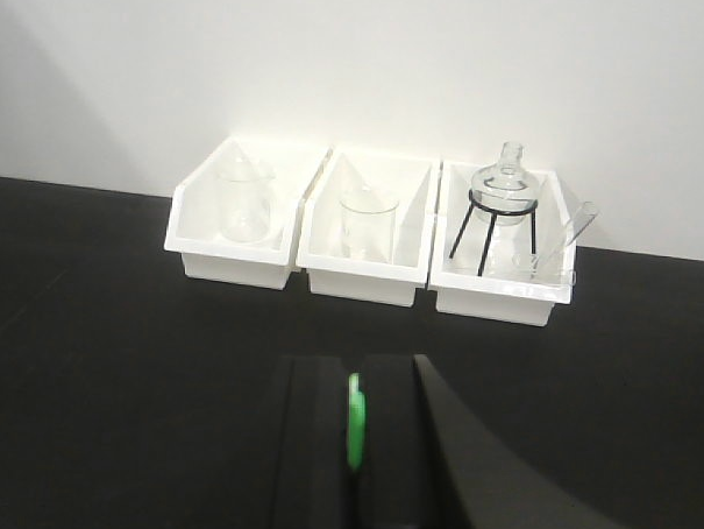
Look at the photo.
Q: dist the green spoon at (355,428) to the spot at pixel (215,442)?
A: 46.6 centimeters.
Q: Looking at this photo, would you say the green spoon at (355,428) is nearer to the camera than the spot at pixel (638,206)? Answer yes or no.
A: Yes.
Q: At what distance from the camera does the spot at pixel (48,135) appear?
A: 90.5 centimeters.
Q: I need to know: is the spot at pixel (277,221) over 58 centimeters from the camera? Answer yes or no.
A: Yes.
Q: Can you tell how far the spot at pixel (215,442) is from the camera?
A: 52.3 centimeters.
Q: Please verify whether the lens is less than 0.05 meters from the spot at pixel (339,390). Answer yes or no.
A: No.
